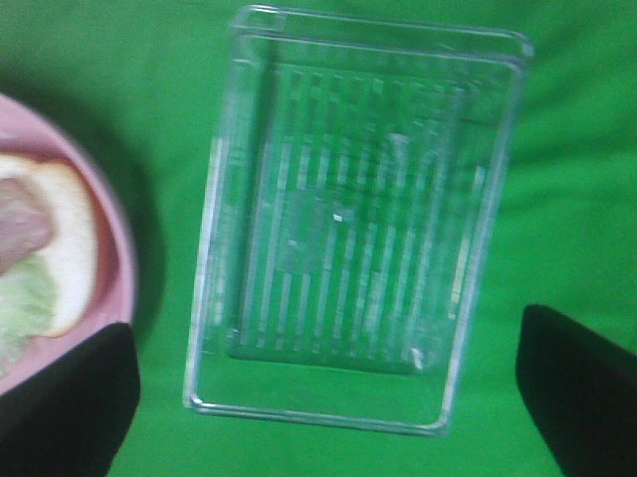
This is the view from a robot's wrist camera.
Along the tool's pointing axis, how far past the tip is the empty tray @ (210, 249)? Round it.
~0.16 m
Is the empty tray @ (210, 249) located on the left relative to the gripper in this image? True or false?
True
